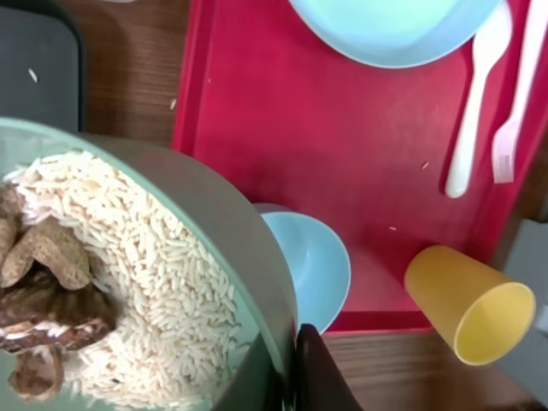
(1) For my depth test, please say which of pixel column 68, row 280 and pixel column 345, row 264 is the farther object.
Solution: pixel column 345, row 264
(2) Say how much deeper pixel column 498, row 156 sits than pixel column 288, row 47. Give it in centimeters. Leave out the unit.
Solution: 7.3
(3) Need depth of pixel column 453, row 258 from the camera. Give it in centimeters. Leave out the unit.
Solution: 32.4
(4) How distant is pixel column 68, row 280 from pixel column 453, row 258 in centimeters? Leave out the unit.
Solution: 29.6
